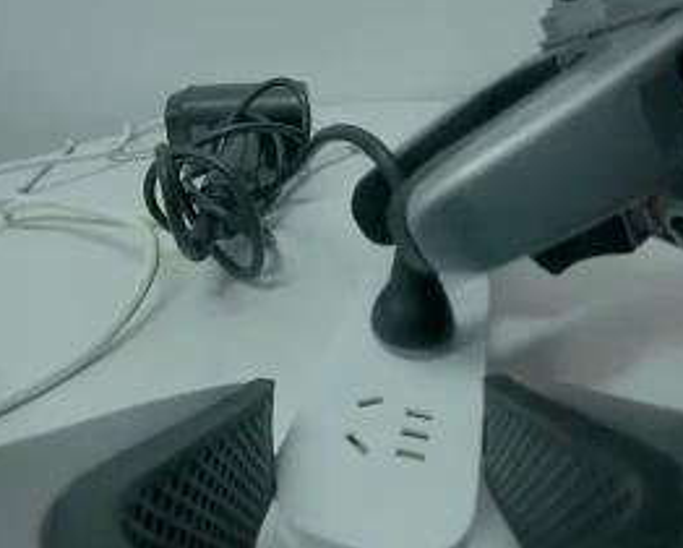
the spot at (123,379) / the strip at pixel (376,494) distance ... 11.8 centimetres
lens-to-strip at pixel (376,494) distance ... 10.0 centimetres
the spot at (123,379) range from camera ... 16.0 centimetres
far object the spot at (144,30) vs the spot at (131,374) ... the spot at (144,30)
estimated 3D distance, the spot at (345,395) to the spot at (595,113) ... 9.9 centimetres
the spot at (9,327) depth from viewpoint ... 17.8 centimetres
